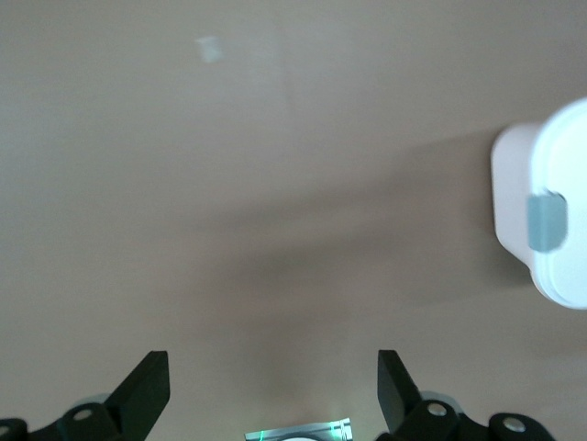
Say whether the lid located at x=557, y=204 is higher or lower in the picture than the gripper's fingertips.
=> Higher.
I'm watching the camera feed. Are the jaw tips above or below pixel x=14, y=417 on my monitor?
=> Above.
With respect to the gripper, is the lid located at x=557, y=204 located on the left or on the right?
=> Right.
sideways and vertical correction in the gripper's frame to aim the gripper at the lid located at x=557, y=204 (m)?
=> 0.294m right, 0.065m up.
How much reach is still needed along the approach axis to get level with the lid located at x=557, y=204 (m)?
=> 0.226m.
